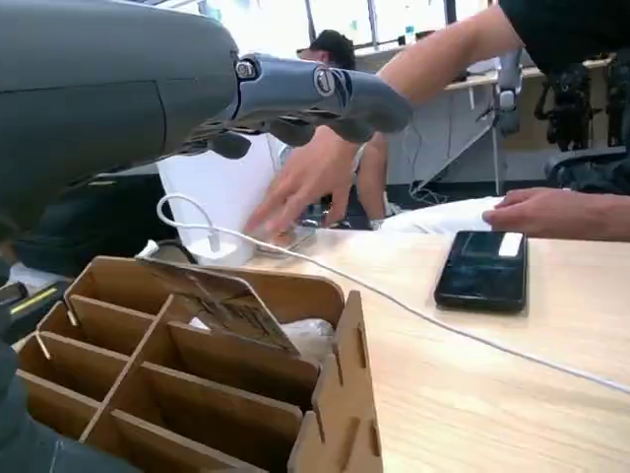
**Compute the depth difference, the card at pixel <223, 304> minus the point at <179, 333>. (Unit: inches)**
-2.2 inches.

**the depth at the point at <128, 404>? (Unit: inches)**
8.2 inches.

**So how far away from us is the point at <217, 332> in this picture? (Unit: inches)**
8.3 inches.

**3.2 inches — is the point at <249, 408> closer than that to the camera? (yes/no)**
No.

